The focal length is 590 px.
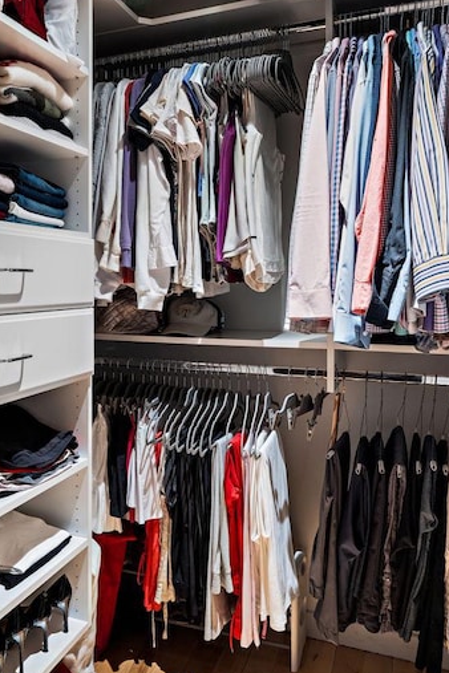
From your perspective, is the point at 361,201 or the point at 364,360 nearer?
the point at 361,201

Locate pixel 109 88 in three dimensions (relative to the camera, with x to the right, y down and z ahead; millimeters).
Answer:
(-367, -793, 1815)

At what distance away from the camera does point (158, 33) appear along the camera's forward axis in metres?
2.00

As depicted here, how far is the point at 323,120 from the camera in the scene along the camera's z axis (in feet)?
5.37

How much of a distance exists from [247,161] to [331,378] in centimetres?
68

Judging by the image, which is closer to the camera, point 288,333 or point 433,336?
point 433,336

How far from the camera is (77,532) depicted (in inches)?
66.7

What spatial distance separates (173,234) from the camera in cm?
179

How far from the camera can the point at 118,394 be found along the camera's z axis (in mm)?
2143

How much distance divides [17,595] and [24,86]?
1.22 meters

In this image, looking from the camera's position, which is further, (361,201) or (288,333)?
(288,333)

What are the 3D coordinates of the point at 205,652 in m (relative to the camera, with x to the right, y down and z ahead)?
(-0.08, 1.07, 2.11)

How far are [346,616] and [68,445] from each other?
957 mm

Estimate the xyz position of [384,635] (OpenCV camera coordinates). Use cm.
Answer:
(52, 100, 216)

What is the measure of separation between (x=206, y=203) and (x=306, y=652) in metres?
1.56

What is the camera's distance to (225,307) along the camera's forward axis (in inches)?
89.8

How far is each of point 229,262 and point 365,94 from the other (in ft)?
1.92

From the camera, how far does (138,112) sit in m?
1.72

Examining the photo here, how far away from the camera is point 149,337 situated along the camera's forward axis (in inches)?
76.8

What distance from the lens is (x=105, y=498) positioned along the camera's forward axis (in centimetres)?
190

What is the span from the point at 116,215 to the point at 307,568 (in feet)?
4.41
